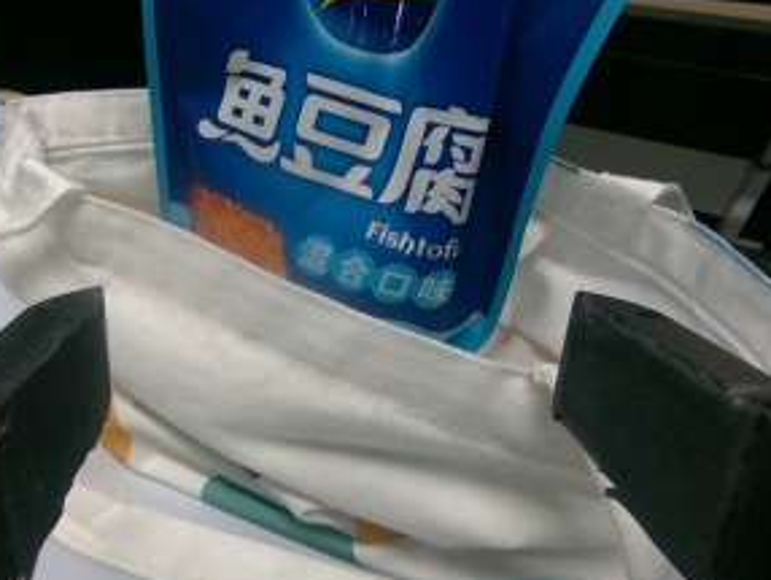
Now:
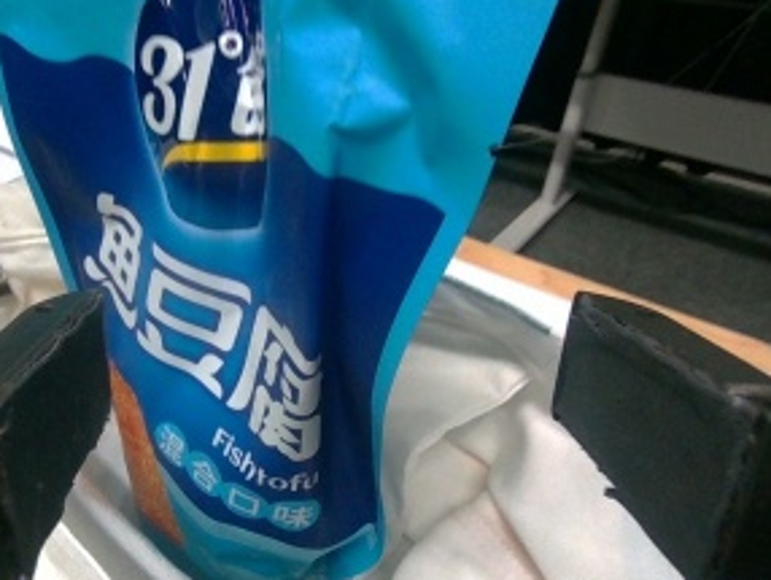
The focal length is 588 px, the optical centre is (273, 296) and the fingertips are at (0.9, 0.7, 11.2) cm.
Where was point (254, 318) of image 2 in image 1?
[407, 121]
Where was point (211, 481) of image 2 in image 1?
[361, 274]
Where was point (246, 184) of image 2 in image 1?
[405, 15]
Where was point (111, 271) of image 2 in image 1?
[237, 124]
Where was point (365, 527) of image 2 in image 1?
[474, 314]
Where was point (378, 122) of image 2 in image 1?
out of view
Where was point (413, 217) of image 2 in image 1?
out of view
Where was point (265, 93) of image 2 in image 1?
out of view
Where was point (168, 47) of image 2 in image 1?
out of view
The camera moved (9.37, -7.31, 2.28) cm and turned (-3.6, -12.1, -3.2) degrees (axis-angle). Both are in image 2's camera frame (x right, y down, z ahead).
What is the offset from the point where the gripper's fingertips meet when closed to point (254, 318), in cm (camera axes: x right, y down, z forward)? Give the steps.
Same point in image 1: (407, 121)
Lens distortion: small
Without the rotation = (407, 121) rotated by (3.6, 12.1, 3.2) degrees = (563, 77)
Parallax in x = 563 − 254 = 309 px
Pixels from centre = 563 − 273 = 290 px
Depth = (focal length × move right − pixels from centre × move ahead) / parallax = (588 × 9.37 − 290 × 2.28) / 309 = (5509.56 − 661.2) / 309 = 4848.36 / 309 = 15.7 cm
Right of the camera = (x − centre x) × depth / focal length = (254 − 273) × 15.7 / 588 = -0.5 cm
Down from the camera = (y − centre y) × depth / focal length = (318 − 296) × 15.7 / 588 = 0.6 cm
Offset = (right, down, depth) − fingertips = (-0.5, 0.6, 15.7) − (0.9, 0.7, 11.2) = (-1.4, -0.1, 4.5) cm
Between the fingers? no
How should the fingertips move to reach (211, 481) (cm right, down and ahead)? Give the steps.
Same point in image 1: (361, 274)
Lens distortion: small
Without the rotation = (361, 274) rotated by (3.6, 12.1, 3.2) degrees = (497, 243)
Parallax in x = 497 − 211 = 286 px
Pixels from centre = 497 − 273 = 224 px
Depth = (focal length × move right − pixels from centre × move ahead) / parallax = (588 × 9.37 − 224 × 2.28) / 286 = (5509.56 − 510.72) / 286 = 4998.84 / 286 = 17.5 cm
Right of the camera = (x − centre x) × depth / focal length = (211 − 273) × 17.5 / 588 = -1.8 cm
Down from the camera = (y − centre y) × depth / focal length = (481 − 296) × 17.5 / 588 = 5.5 cm
Offset = (right, down, depth) − fingertips = (-1.8, 5.5, 17.5) − (0.9, 0.7, 11.2) = (-2.7, 4.8, 6.3) cm
Between the fingers? no
